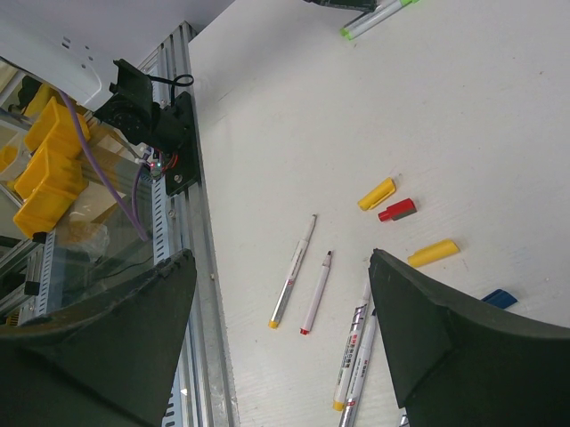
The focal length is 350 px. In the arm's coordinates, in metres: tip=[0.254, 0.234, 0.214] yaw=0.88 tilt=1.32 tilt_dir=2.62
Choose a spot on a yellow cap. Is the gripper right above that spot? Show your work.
Yellow cap: at (385, 190)
Spot straight below the gripper: (409, 307)
Error right in the image ≈ -0.007 m
Error up in the image ≈ 0.112 m
Image right, in the arm's axes = (cos(yaw), sin(yaw)) = (cos(0.88), sin(0.88)) = (0.637, 0.771)
Image up, in the arm's axes = (-sin(yaw), cos(yaw)) = (-0.771, 0.637)
Move = error right × image right + error up × image up = -0.007 × (0.637, 0.771) + 0.112 × (-0.771, 0.637) = (-0.091, 0.066) m
Goal = tip + move = (0.254, 0.234) + (-0.091, 0.066) = (0.163, 0.300) m
Length of the move = √((-0.091)² + 0.066²) = 0.112 m
Lined up (within 0.02 m)? 0.112 ≥ 0.02, so no
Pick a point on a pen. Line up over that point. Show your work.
Pen: at (299, 253)
Spot straight below the gripper: (409, 307)
Error right in the image ≈ -0.107 m
Error up in the image ≈ 0.066 m
Image right, in the arm's axes = (cos(yaw), sin(yaw)) = (cos(0.88), sin(0.88)) = (0.637, 0.771)
Image up, in the arm's axes = (-sin(yaw), cos(yaw)) = (-0.771, 0.637)
Move = error right × image right + error up × image up = -0.107 × (0.637, 0.771) + 0.066 × (-0.771, 0.637) = (-0.119, -0.040) m
Goal = tip + move = (0.254, 0.234) + (-0.119, -0.040) = (0.135, 0.194) m
Length of the move = √((-0.119)² + (-0.040)²) = 0.126 m
Lined up to begin with (within 0.02 m)? 0.126 ≥ 0.02, so no
